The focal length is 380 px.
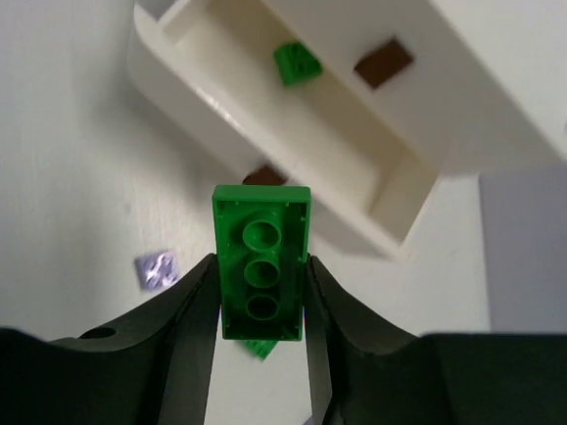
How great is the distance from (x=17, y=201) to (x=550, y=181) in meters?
0.590

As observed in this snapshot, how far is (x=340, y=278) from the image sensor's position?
18.08 inches

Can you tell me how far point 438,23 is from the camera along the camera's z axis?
20.7cm

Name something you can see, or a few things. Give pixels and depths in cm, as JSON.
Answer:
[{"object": "small green lego", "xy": [298, 63], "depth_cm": 32.3}, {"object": "long green lego", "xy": [260, 264], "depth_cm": 13.8}]

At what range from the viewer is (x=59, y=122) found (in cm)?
33.7

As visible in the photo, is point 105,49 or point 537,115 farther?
point 105,49

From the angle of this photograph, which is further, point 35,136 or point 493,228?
point 493,228

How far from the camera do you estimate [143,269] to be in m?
0.346

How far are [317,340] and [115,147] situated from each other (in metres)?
0.322

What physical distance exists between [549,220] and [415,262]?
0.176 m

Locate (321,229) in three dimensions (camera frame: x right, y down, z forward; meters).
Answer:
(0.033, 0.015, 0.330)

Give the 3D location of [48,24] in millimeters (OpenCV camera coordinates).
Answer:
(-209, -166, 338)

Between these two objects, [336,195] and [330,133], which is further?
[330,133]

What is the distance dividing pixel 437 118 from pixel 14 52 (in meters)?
0.350

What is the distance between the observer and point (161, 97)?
284 millimetres

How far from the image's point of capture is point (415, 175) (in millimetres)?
354

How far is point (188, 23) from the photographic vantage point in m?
0.291

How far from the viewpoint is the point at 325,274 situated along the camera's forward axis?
0.391 feet
